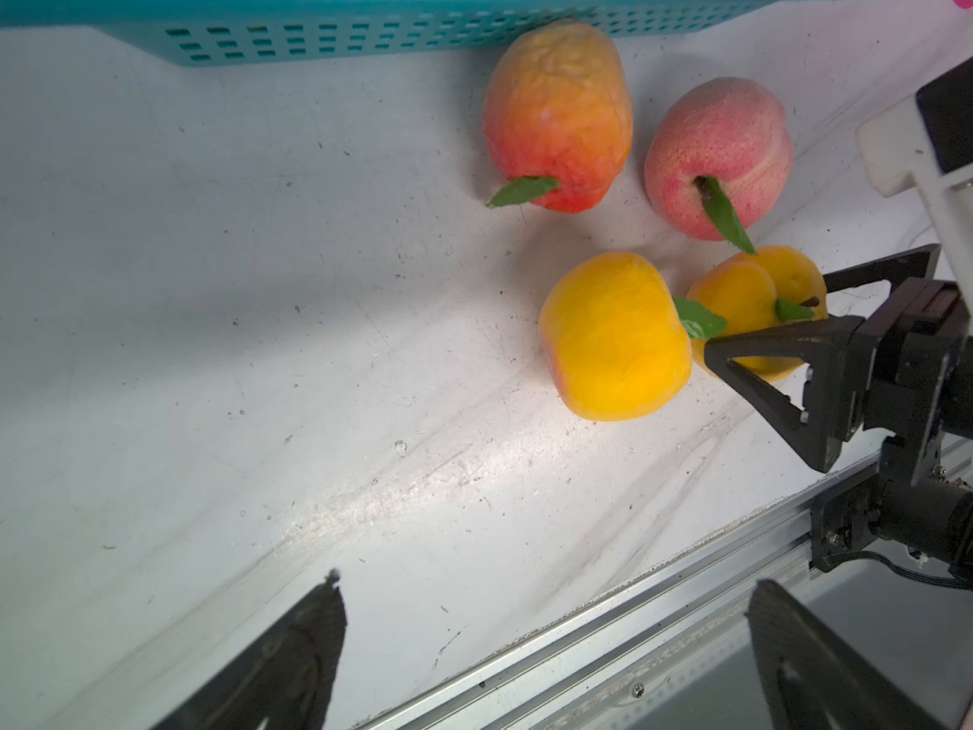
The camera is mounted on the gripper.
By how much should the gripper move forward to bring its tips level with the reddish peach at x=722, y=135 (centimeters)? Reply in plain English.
Close to 15.4 cm.
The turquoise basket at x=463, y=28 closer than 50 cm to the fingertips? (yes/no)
yes
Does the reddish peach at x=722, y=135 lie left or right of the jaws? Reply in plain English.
That's right.
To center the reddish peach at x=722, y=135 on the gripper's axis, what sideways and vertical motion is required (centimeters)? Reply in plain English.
The in-plane displacement from the gripper axis to the reddish peach at x=722, y=135 amounts to 8.8 cm right and 9.2 cm up.
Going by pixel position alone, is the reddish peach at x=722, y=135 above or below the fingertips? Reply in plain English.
In the 2D image, the reddish peach at x=722, y=135 is above the fingertips.
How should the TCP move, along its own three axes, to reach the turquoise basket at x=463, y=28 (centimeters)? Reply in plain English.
It's 2.9 cm left, 12.7 cm up and 14.5 cm forward in the gripper's frame.
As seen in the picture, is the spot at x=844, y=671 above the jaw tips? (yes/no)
No.
